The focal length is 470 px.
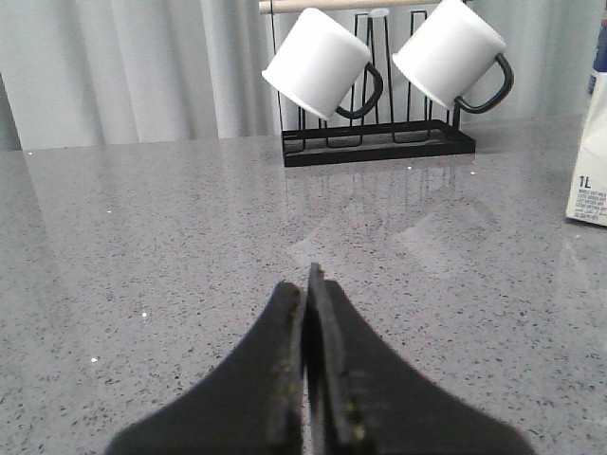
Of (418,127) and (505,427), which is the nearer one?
(505,427)

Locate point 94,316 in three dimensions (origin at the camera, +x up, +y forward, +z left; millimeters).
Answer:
(-65, 287, 127)

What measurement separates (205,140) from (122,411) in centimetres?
52.8

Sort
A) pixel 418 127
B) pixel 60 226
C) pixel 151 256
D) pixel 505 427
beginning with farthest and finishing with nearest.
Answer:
pixel 418 127, pixel 60 226, pixel 151 256, pixel 505 427

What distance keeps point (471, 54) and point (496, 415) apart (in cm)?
38.8

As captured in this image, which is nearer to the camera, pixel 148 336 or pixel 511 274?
pixel 148 336

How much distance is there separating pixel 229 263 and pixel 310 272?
0.704 ft

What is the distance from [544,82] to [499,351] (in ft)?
2.00

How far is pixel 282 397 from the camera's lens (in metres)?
0.07

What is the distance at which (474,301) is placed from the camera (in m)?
0.28

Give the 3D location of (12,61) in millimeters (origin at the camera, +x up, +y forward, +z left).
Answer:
(203, 650, 401)

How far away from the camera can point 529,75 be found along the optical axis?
2.332 ft

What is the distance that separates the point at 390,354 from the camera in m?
0.09

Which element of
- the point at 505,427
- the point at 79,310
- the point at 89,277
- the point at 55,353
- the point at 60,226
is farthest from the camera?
the point at 60,226

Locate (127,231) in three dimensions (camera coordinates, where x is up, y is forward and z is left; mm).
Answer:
(-20, 402, 151)

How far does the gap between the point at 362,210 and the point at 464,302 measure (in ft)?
0.50

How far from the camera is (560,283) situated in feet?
0.96

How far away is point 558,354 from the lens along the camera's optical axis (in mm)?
234

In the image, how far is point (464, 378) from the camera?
221mm

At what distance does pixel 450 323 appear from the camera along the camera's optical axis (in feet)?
0.85

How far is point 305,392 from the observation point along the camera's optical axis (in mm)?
177

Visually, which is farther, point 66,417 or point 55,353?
point 55,353

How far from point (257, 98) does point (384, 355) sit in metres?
0.66
